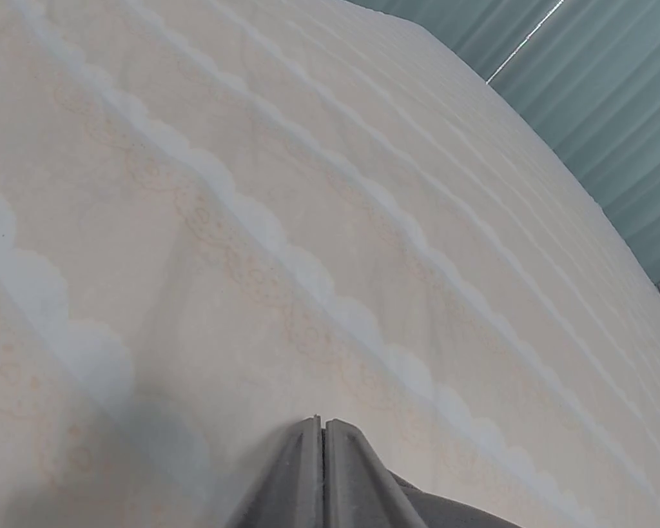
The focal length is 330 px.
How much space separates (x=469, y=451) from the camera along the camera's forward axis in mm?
129

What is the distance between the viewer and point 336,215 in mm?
163

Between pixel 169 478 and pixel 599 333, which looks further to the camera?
pixel 599 333

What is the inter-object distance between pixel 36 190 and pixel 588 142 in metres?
1.705

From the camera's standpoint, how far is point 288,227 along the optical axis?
0.142 m

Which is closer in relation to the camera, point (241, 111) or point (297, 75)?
point (241, 111)

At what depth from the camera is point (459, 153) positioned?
1.071ft

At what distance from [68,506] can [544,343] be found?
0.885 feet

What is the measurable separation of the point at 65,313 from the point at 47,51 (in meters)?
0.145

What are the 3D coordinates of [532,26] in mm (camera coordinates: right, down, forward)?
(839, -971, 1061)

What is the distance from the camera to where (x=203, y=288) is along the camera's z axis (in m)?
0.107

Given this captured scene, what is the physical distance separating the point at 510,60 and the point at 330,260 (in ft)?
5.082

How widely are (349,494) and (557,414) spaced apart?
0.622 ft

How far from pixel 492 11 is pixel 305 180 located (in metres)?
1.551

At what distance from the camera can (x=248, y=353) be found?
104 millimetres

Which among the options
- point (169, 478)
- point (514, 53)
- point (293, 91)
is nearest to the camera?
point (169, 478)

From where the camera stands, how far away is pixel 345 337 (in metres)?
0.128

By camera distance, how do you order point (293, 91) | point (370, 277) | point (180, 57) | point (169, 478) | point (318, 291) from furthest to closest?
point (293, 91) → point (180, 57) → point (370, 277) → point (318, 291) → point (169, 478)

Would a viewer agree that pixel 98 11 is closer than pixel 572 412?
Yes

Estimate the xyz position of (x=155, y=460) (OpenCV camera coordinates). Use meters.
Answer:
(-0.045, 0.051, 0.073)

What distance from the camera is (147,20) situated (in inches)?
6.99

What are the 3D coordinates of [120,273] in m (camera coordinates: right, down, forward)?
(-0.064, 0.003, 0.093)

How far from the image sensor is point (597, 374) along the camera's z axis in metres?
0.246
